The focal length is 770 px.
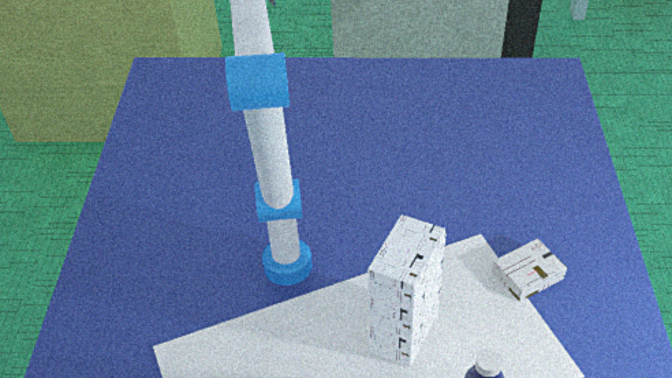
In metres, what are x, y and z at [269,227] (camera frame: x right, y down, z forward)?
(-0.092, 0.054, 1.082)

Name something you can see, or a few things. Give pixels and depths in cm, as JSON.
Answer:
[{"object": "box", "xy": [529, 269], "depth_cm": 110.5}]

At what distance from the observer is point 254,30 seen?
860 millimetres

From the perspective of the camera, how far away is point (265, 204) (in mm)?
1037

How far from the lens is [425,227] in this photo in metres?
0.969

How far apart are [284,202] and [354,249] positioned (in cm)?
20.1

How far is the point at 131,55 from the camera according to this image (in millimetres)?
2478

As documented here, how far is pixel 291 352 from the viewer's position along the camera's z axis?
1052mm

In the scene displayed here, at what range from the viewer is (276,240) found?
43.04 inches

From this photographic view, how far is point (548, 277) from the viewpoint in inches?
43.07

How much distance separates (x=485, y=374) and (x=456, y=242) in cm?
36.8

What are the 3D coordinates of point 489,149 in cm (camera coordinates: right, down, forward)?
(27.2, -7.0, 134.4)

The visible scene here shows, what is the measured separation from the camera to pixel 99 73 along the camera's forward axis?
2.530 m
